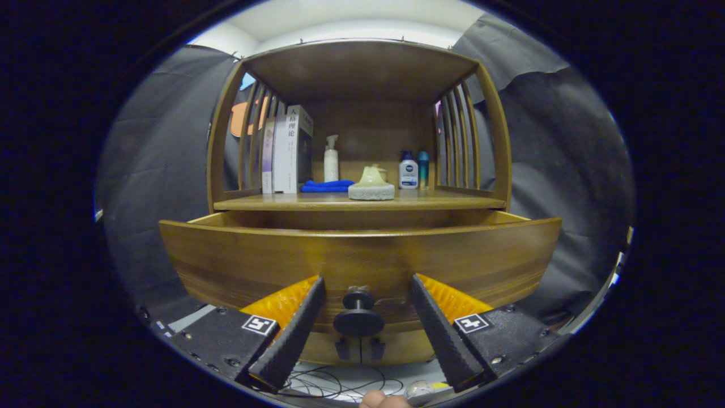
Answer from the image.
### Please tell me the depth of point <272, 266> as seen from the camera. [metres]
0.135

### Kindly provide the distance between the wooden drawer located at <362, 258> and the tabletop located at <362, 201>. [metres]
0.132

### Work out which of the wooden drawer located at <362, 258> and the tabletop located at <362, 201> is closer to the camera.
wooden drawer

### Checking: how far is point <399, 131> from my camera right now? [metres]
0.555

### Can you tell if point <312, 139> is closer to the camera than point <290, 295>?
no

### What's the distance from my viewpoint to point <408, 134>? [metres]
0.557

